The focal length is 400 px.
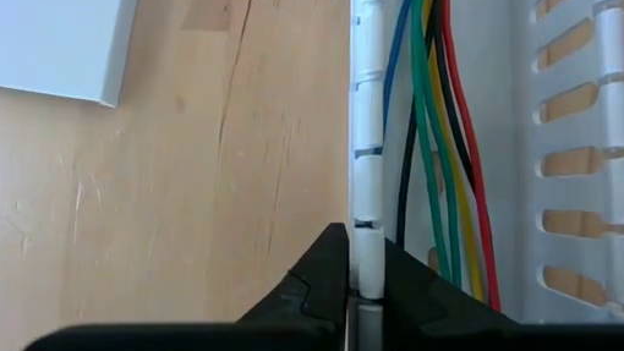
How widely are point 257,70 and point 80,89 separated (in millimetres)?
57

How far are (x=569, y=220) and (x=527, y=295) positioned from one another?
27 millimetres

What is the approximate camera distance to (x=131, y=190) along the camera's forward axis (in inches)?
5.11

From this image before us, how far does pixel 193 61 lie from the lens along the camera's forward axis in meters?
0.131

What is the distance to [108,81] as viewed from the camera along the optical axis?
0.127 metres

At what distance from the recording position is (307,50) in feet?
0.421

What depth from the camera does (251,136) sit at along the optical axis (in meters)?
0.129

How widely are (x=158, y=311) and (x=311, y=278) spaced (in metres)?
0.076

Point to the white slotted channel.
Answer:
(368, 131)

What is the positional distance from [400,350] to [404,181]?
67 mm

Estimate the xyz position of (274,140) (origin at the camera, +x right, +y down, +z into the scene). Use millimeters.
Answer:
(-12, -11, 128)

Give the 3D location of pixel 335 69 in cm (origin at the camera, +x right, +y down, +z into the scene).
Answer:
(0.8, -3.4, 12.7)

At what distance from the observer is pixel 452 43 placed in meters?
0.125

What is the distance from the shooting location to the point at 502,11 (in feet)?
0.437

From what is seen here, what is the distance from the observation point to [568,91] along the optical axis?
12.3cm
